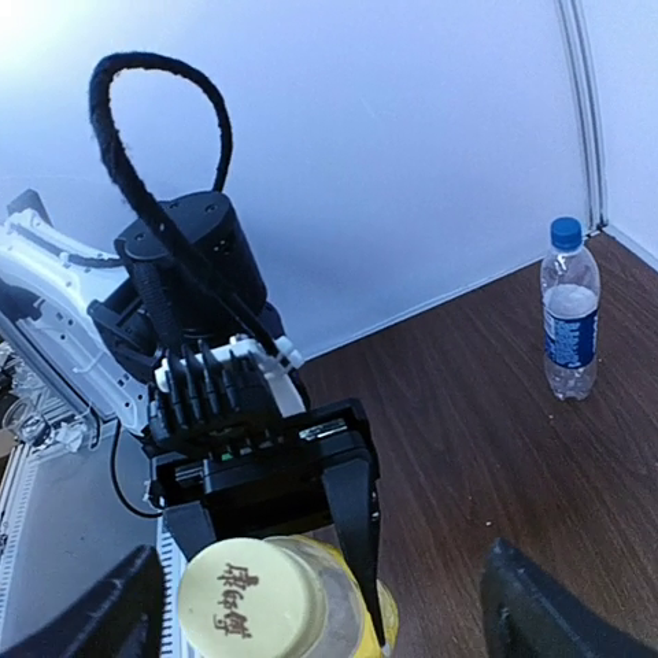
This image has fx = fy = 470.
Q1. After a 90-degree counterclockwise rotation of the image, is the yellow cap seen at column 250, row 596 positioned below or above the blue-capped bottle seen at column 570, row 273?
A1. below

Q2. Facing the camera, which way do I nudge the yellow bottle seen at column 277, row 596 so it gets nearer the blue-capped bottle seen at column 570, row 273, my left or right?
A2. left

